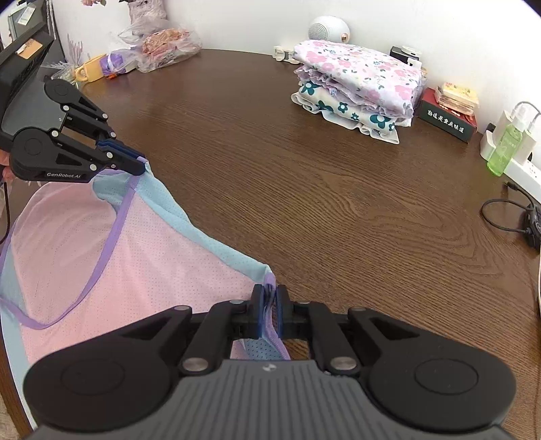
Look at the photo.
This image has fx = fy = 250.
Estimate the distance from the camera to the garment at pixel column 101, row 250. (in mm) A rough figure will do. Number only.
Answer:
207
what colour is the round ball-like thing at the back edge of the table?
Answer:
White
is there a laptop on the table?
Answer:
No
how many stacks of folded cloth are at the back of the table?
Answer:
One
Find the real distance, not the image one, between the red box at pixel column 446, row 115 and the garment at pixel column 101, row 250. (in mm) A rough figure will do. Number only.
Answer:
511
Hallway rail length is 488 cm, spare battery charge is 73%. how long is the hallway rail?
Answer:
488 cm
